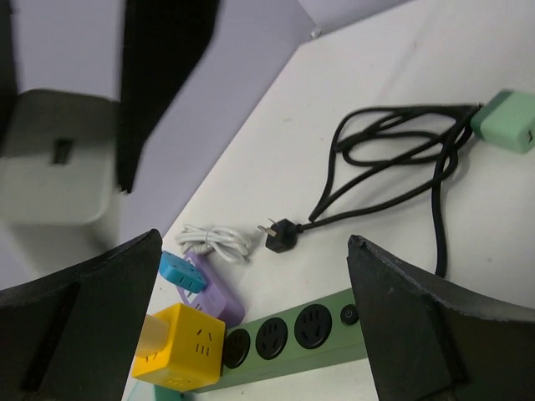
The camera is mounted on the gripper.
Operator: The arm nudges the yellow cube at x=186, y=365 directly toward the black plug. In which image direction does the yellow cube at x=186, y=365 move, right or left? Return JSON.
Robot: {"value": "right"}
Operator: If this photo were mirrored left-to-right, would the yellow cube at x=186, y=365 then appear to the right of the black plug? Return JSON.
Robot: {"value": "yes"}
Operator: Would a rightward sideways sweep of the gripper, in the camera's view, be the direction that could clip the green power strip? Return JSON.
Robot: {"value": "yes"}
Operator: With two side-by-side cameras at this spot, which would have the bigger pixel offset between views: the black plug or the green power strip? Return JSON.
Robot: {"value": "the green power strip"}
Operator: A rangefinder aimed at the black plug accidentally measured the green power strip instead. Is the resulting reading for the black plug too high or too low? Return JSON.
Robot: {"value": "too low"}
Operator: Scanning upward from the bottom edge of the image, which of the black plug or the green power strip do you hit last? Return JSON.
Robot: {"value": "the black plug"}
